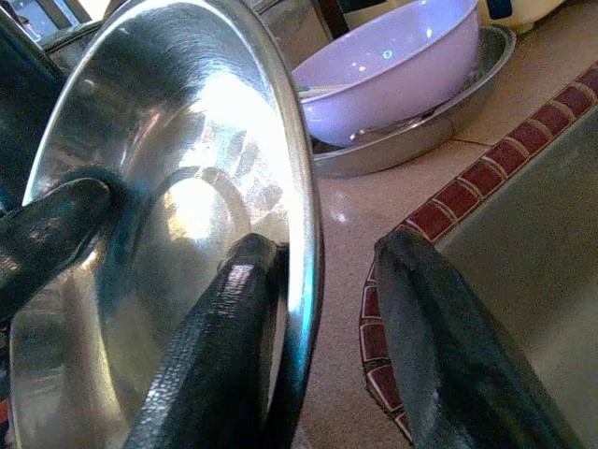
[request] Find the distance between the bowl seen at 178,188 and the camera. Round it.
[reply] Roughly 15 cm
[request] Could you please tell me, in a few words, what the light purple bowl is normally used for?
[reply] Holding or serving food
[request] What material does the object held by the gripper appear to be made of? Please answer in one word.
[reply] Metal
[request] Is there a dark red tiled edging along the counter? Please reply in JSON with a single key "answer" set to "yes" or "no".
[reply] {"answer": "yes"}
[request] distance from camera to the spot at pixel 187,276? Round it.
[reply] Roughly 14 cm
[request] Is the spot at pixel 142,172 farther from the camera than the spot at pixel 159,25?
[reply] Yes
